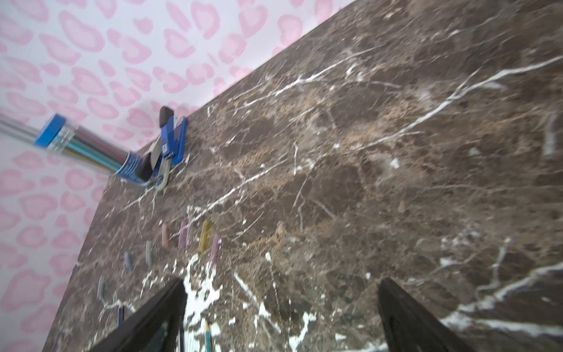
[request] Compare the depth of the surface at x=424, y=213 and the surface at x=216, y=251. Which is farther? Tell me briefly.
[reply] That would be the surface at x=216, y=251.
[request] Camera distance of the green pencil @ x=207, y=335? Tell me briefly.
[reply] Estimated at 10.1 inches.
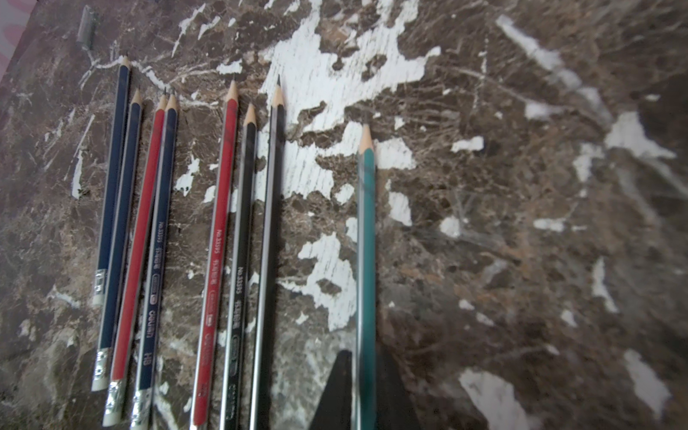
[request] Camera distance of the green pencil @ x=366, y=232? Tell me briefly.
[reply] Estimated at 4.5 inches.
